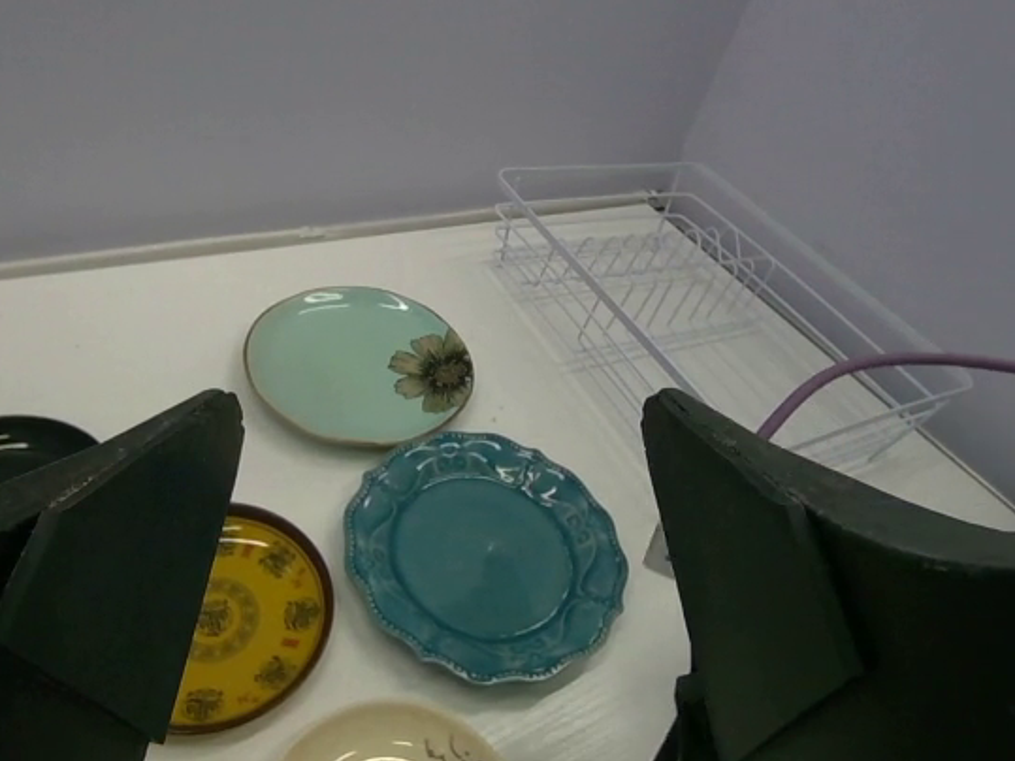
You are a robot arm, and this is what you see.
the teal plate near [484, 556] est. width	19.7 centimeters.
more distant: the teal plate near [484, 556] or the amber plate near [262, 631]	The teal plate.
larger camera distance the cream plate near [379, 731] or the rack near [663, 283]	The rack.
